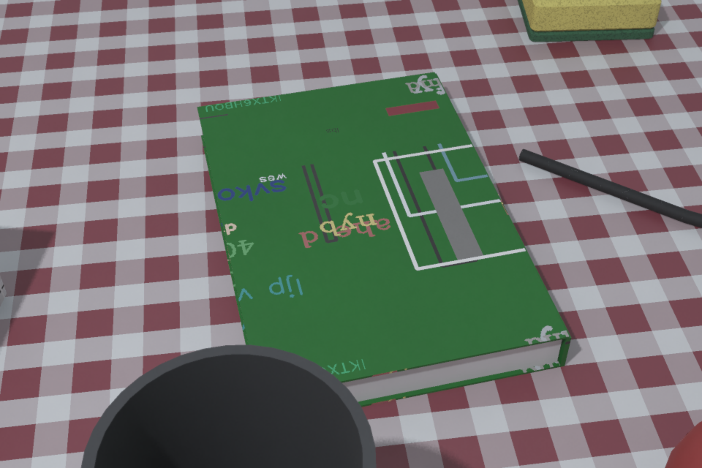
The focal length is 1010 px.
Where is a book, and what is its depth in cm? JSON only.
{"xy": [375, 240], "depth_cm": 40.9}
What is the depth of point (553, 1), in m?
0.524
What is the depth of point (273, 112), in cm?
46.8
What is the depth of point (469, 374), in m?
0.379
